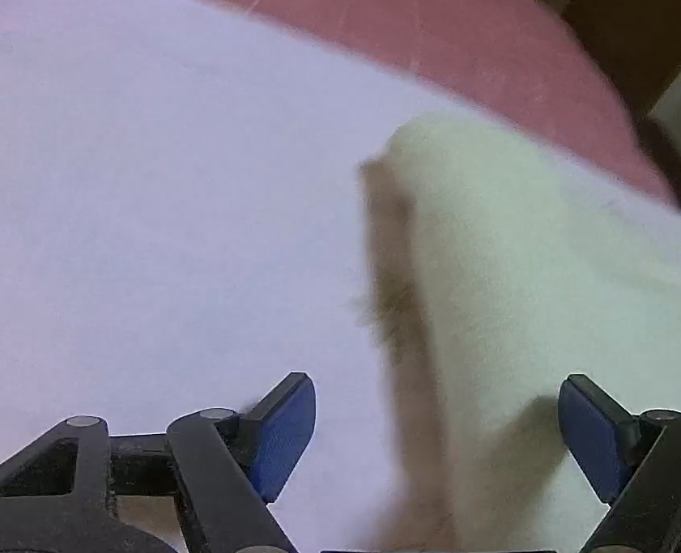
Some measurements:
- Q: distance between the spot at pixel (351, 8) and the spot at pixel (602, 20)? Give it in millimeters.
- 2148mm
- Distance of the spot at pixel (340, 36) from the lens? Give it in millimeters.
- 917mm
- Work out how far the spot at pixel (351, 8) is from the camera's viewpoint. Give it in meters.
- 1.025m
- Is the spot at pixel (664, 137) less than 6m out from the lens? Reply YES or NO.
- YES
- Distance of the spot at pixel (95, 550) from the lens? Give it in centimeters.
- 6.5cm
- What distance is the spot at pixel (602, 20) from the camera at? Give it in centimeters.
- 259.1cm
